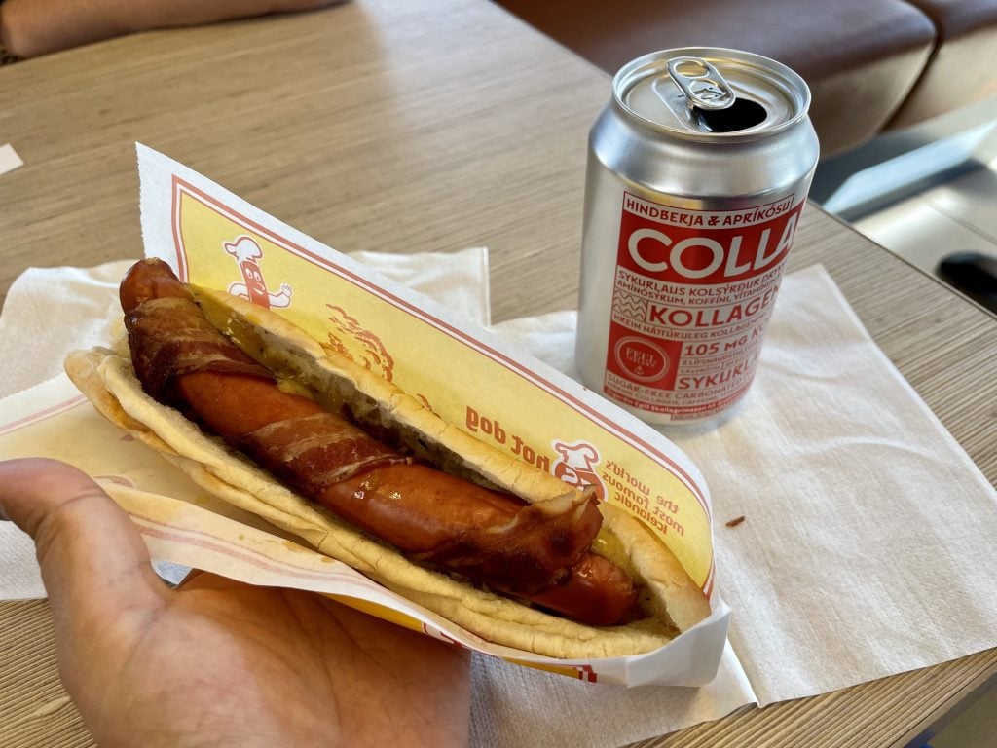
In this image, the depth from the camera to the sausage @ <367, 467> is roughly 267 mm.
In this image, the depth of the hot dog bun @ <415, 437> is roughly 288 mm.
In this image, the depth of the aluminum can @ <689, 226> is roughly 262 mm.
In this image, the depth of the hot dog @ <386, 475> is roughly 266 mm.
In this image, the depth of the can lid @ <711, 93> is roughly 269 mm.
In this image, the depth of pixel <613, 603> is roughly 255 mm.
